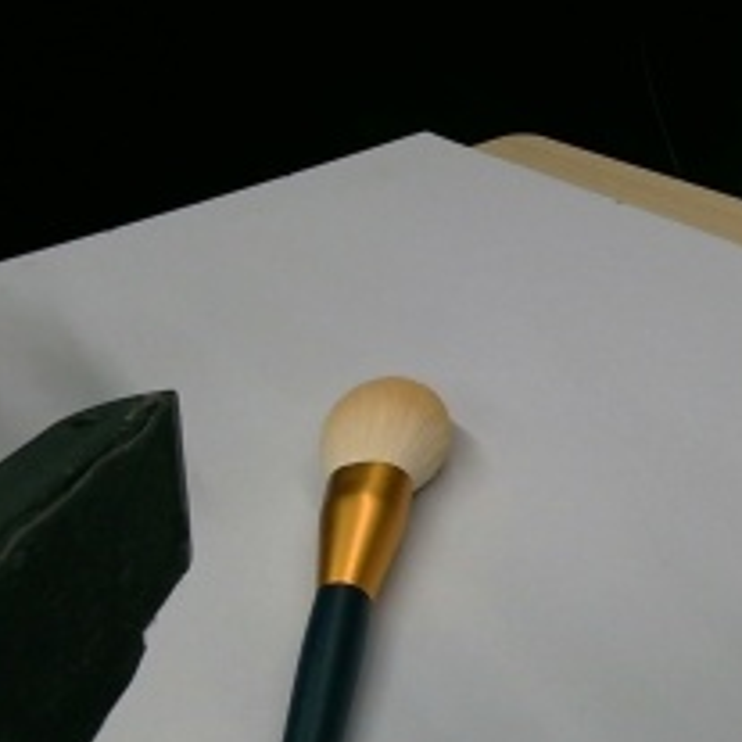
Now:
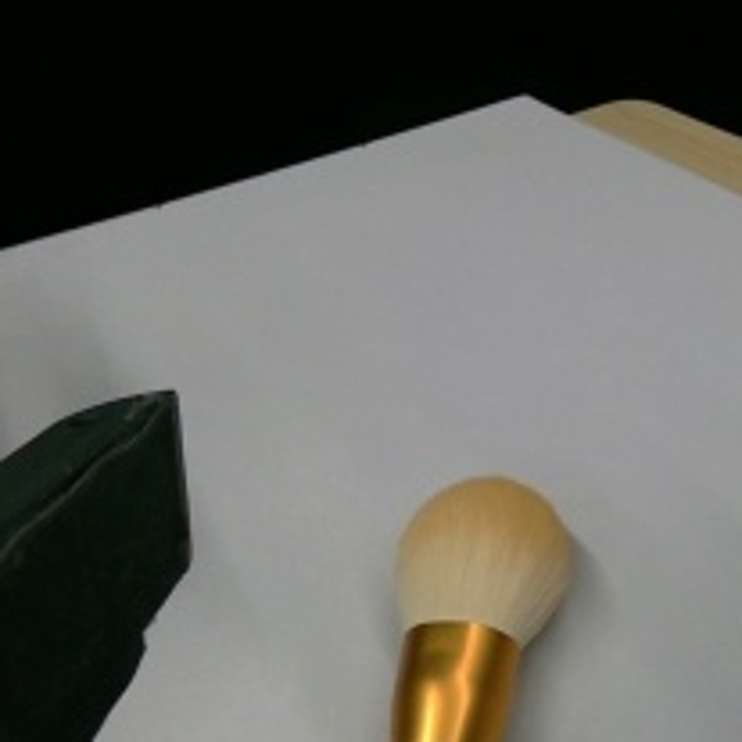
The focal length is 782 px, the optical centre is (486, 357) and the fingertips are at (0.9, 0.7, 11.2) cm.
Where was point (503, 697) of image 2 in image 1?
[399, 511]
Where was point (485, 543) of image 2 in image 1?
[383, 410]
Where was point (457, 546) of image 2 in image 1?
[363, 414]
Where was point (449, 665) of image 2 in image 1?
[359, 487]
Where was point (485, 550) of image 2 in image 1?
[383, 414]
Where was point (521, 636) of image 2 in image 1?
[413, 471]
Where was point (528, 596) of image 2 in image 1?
[417, 444]
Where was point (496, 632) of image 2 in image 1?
[393, 467]
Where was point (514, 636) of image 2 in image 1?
[407, 470]
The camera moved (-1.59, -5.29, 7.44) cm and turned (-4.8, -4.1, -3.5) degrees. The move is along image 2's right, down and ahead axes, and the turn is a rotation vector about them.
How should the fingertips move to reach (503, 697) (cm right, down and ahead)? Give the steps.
Same point in image 1: (399, 511)
Lens distortion: small
Corrected for the turn = (399, 511) rotated by (4.8, 4.1, 3.5) degrees = (449, 439)
Disparity in y = 439 - 697 = -258 px
Pixels from centre = 439 - 357 = 82 px
Depth = (focal length * move down - pixels from centre * move ahead) / disparity = (782 * (-5.29) - 82 * 7.44) / (-258) = (-4136.78 - 610.08) / (-258) = -4746.86 / (-258) = 18.4 cm
Right of the camera = (x - centre x) * depth / focal length = (503 - 486) * 18.4 / 782 = 0.4 cm
Down from the camera = (y - centre y) * depth / focal length = (697 - 357) * 18.4 / 782 = 8.0 cm
Offset = (right, down, depth) - fingertips = (0.4, 8.0, 18.4) - (0.9, 0.7, 11.2) = (-0.5, 7.3, 7.2) cm
Between the fingers? no
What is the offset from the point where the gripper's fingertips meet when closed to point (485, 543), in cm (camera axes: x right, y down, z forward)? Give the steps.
Same point in image 1: (383, 410)
Lens distortion: small
Corrected for the turn = (383, 410) rotated by (4.8, 4.1, 3.5) degrees = (439, 340)
Disparity in y = 340 - 543 = -203 px
Pixels from centre = 340 - 357 = -17 px
Depth = (focal length * move down - pixels from centre * move ahead) / disparity = (782 * (-5.29) - (-17) * 7.44) / (-203) = (-4136.78 - (-126.48)) / (-203) = -4010.3 / (-203) = 19.8 cm
Right of the camera = (x - centre x) * depth / focal length = (485 - 486) * 19.8 / 782 = 0.0 cm
Down from the camera = (y - centre y) * depth / focal length = (543 - 357) * 19.8 / 782 = 4.7 cm
Offset = (right, down, depth) - fingertips = (0.0, 4.7, 19.8) - (0.9, 0.7, 11.2) = (-0.9, 4.0, 8.6) cm
Between the fingers? no
